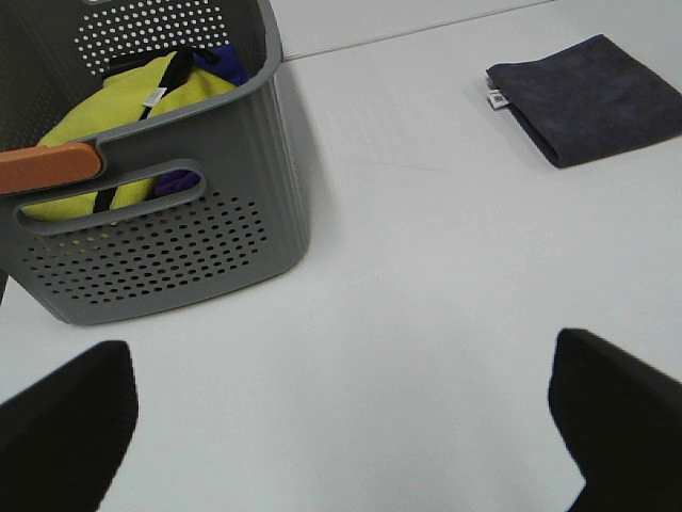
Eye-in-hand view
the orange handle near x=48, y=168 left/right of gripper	left
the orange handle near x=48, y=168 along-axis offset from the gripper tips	18.5 centimeters
